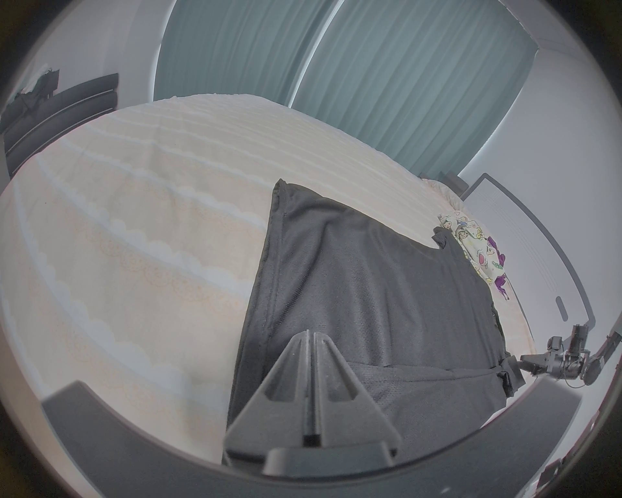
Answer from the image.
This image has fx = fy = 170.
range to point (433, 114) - 104 cm
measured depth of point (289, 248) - 16 cm
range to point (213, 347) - 9 cm
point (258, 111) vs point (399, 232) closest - point (399, 232)
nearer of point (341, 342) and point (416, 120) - point (341, 342)
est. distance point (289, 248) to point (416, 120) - 179 cm
